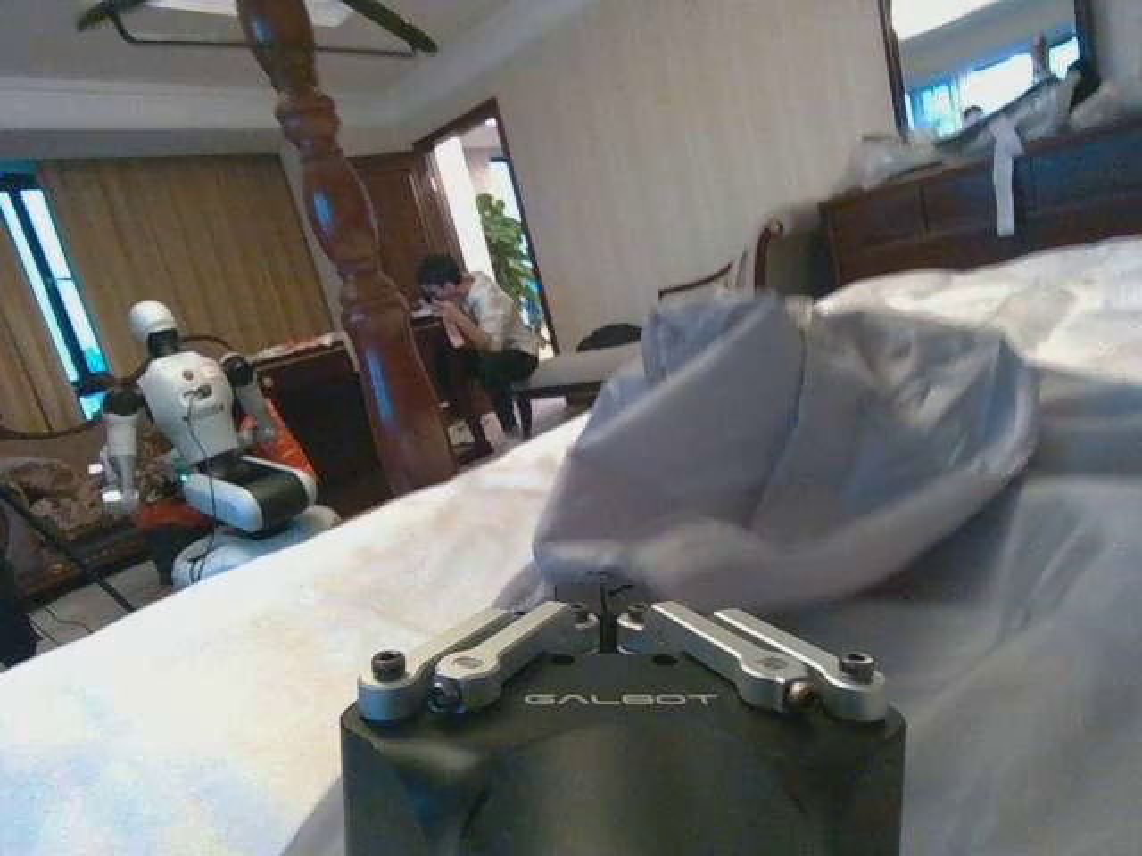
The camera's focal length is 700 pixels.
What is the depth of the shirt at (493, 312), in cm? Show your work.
Actual size ≈ 45.3 cm
Opposite edges: (473, 283), (520, 350)
Size in the image = √((520 - 473)² + (350 - 283)²) = 82 px
Distance from the camera = focal length × actual size / size in the image = 700 × 45.3 / 82 = 386.7 cm
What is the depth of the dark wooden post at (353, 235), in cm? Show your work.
Actual size ≈ 7.3 cm
Opposite edges: (321, 246), (376, 229)
Size in the image = √((376 - 321)² + (246 - 229)²) = 58 px
Distance from the camera = focal length × actual size / size in the image = 700 × 7.3 / 58 = 88.1 cm
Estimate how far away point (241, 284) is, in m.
5.04
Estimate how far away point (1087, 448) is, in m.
0.34
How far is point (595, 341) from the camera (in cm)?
436.3
